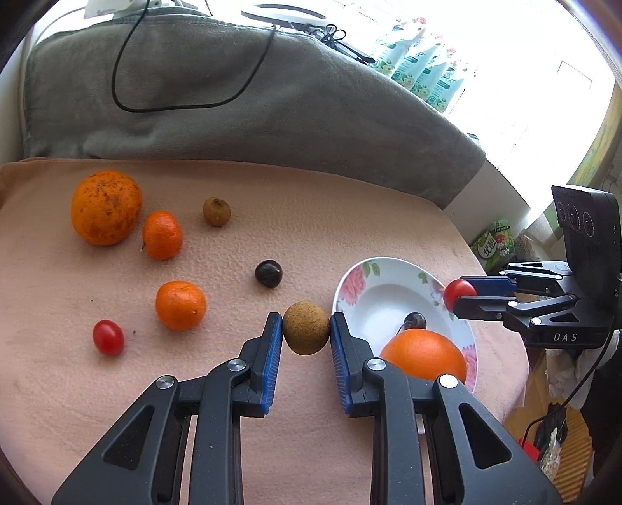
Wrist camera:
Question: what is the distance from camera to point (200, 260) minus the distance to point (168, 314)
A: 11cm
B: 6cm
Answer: B: 6cm

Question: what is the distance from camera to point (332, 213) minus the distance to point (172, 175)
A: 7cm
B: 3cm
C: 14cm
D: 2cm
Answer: A: 7cm

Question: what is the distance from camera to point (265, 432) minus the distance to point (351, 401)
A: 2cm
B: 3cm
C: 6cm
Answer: C: 6cm

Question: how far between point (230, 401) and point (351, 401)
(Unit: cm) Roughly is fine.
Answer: 4cm.

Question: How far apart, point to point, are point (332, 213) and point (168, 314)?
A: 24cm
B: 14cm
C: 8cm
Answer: A: 24cm

